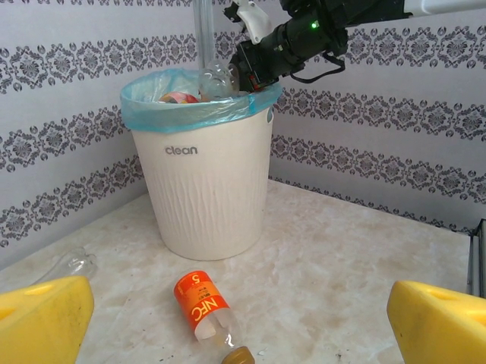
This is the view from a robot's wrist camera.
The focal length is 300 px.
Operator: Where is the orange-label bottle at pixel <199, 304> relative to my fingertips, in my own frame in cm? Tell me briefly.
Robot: The orange-label bottle at pixel <199, 304> is 5.5 centimeters left, 25.1 centimeters down and 22.1 centimeters forward.
